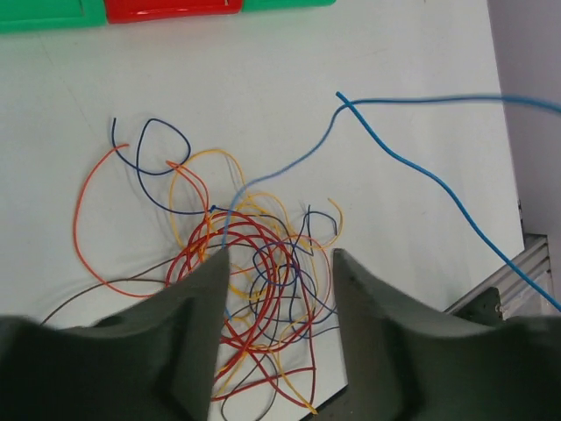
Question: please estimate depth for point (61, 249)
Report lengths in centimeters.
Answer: Along the camera's viewing axis, point (61, 249) is 27.4 cm out.

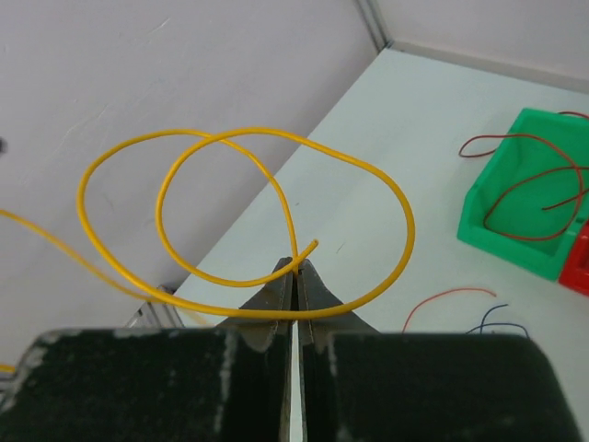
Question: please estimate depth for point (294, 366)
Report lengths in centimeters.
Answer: Along the camera's viewing axis, point (294, 366) is 9.5 cm out.

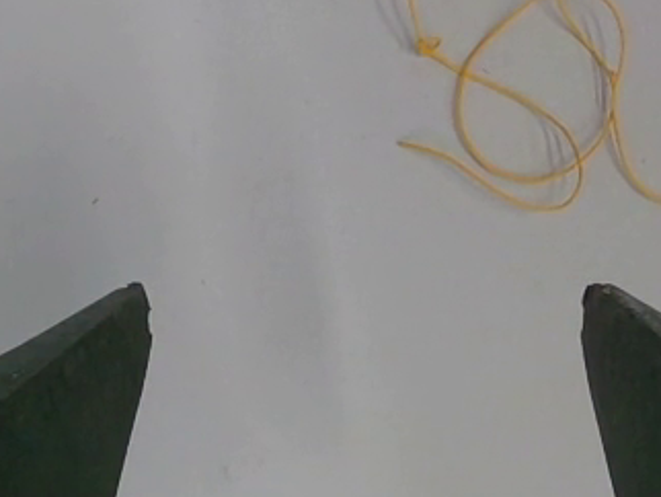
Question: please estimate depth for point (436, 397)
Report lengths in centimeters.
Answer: Along the camera's viewing axis, point (436, 397) is 36.2 cm out.

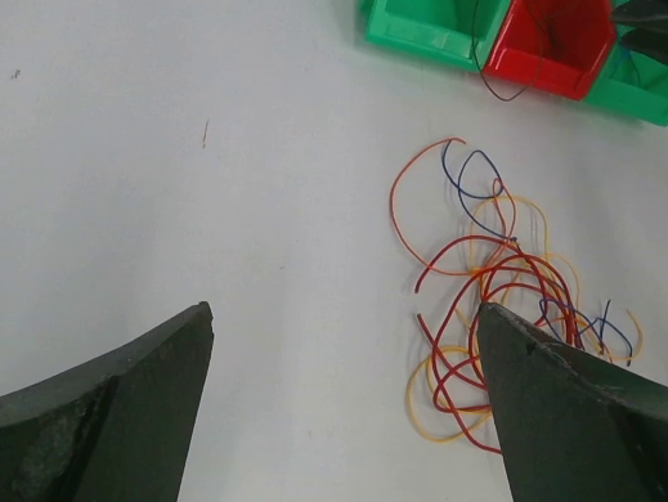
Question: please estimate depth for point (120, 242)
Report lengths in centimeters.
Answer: Along the camera's viewing axis, point (120, 242) is 36.3 cm out.

